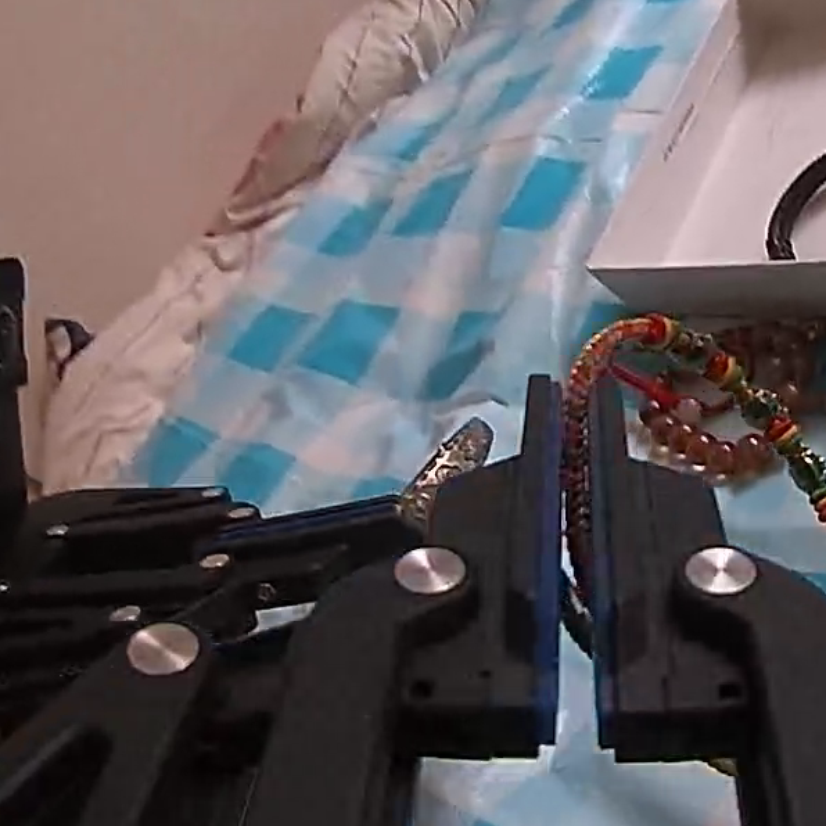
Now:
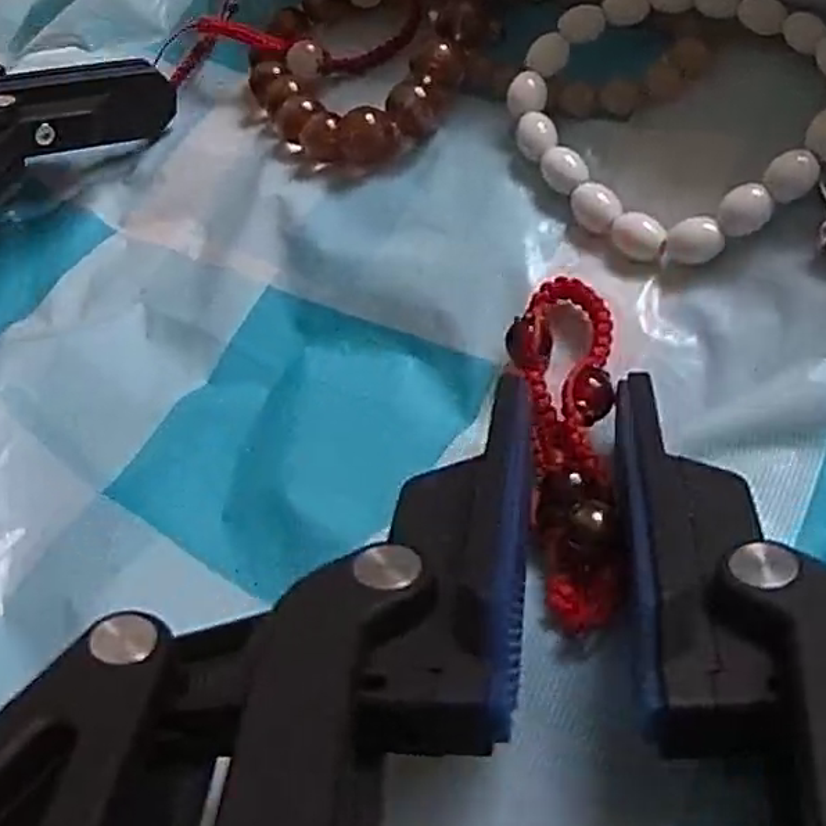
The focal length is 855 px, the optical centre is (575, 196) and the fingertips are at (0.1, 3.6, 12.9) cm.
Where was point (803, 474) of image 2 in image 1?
out of view
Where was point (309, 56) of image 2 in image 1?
[693, 407]
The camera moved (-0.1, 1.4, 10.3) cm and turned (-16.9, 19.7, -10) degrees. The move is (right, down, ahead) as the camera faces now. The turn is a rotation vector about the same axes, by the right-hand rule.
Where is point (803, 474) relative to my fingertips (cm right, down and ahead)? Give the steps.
Same point in image 1: out of view, so can't triangulate
Depth by eye ≈ 11.0 cm
Right of the camera ≈ 3.1 cm
Down from the camera ≈ 3.8 cm
Offset = (right, down, depth) − fingertips = (3.1, 3.8, 11.0) − (0.1, 3.6, 12.9) = (3.0, 0.2, -1.9) cm
Between the fingers? maybe
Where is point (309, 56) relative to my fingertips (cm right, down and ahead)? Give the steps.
Same point in image 1: (693, 407)
Lens distortion: too large to triangulate
Depth by eye ≈ 19.9 cm
Right of the camera ≈ -6.5 cm
Down from the camera ≈ -3.4 cm
Offset = (right, down, depth) − fingertips = (-6.5, -3.4, 19.9) − (0.1, 3.6, 12.9) = (-6.6, -7.0, 7.0) cm
Between the fingers? no
